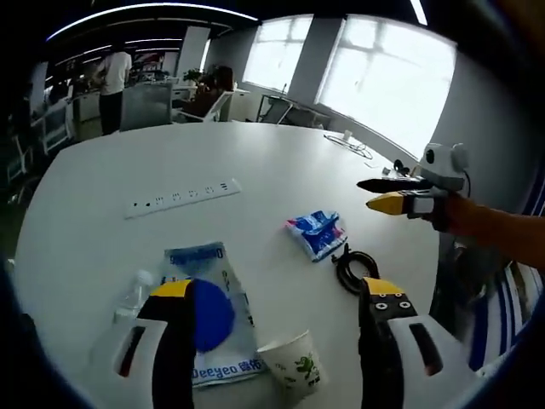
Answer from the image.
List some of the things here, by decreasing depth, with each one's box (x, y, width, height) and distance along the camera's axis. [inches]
1. green potted plant: [183, 68, 20, 17]; 97.1 in
2. office chair: [174, 91, 60, 31]; 65.0 in
3. office chair: [256, 95, 38, 29]; 51.3 in
4. office chair: [120, 84, 52, 47]; 38.3 in
5. blue plastic packaging bag: [285, 210, 62, 52]; 14.8 in
6. white power strip: [125, 179, 116, 39]; 14.7 in
7. black coiled cable: [331, 243, 49, 52]; 12.2 in
8. blue round object: [193, 279, 42, 74]; 8.0 in
9. blue plastic packaging bag: [163, 242, 103, 145]; 7.0 in

